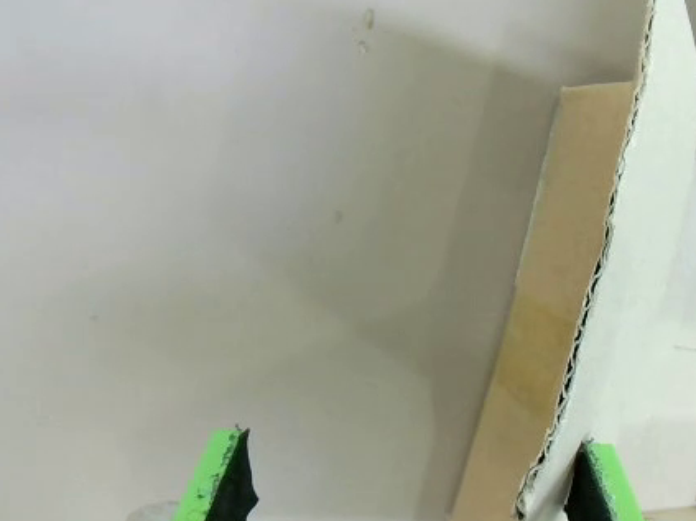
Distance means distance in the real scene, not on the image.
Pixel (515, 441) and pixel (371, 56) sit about 8 in from each other.
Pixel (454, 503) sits 12 in from the camera.
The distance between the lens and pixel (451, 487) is 12 in.
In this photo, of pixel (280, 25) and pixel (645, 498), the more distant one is pixel (645, 498).
